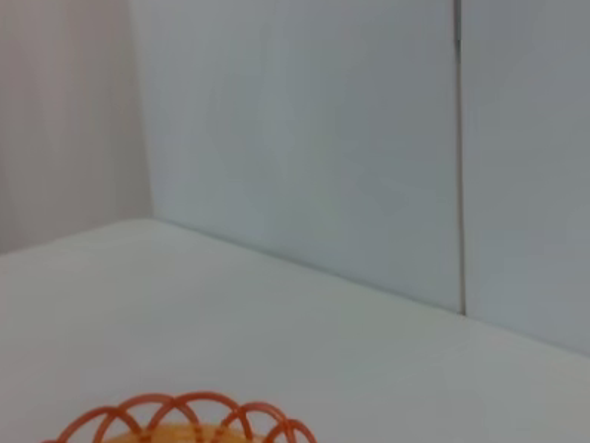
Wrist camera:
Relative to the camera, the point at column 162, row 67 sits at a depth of 33.8 inches.
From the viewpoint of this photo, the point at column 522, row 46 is 21.9 inches away.
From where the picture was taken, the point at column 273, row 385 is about 21.6 inches away.
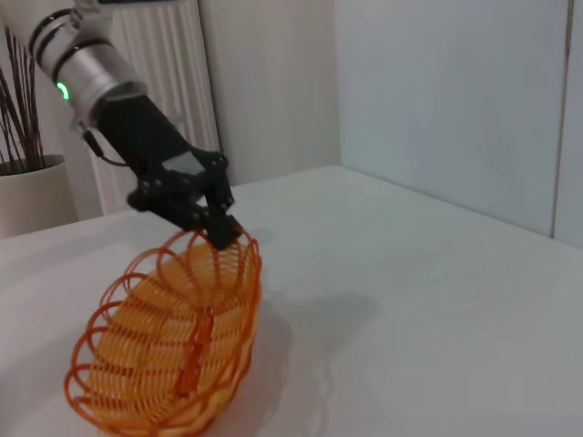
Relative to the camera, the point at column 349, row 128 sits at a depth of 34.7 inches.
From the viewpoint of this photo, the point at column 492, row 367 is 15.1 inches away.
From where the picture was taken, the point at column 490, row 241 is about 23.0 inches away.
